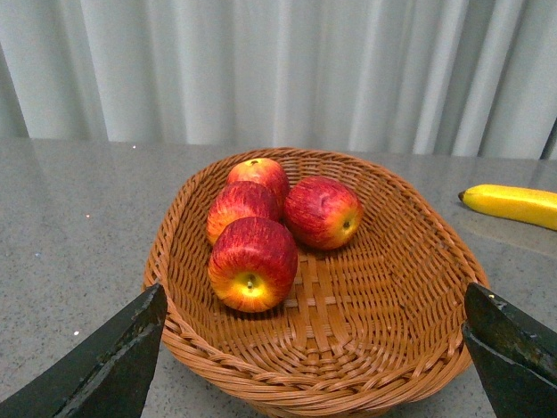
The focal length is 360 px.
For the point at (228,14) versus the point at (45,333), the deeper object is the point at (228,14).
The point at (308,49) appears at a camera distance of 60 cm.
The point at (377,265) lies at roughly 34 cm from the camera.
The point at (343,192) appears at a camera distance of 34 cm.
Measured from the camera, the closer of the point at (411,28) and the point at (120,404) is the point at (120,404).
The direct distance between the point at (120,404) and the point at (343,192) works out to 28 cm.
